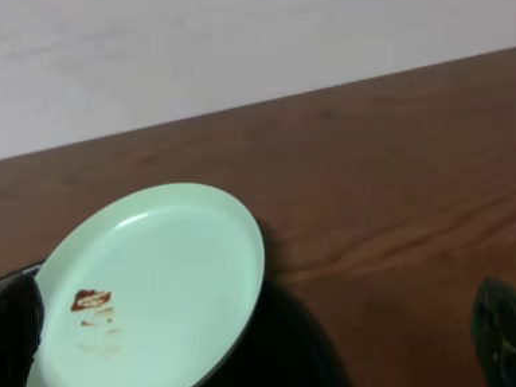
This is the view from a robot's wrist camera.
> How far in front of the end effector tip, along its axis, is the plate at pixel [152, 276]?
18.4 centimetres
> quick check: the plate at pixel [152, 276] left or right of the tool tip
Left
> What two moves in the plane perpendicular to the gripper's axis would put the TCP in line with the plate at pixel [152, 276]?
7.4 centimetres left / 14.4 centimetres down
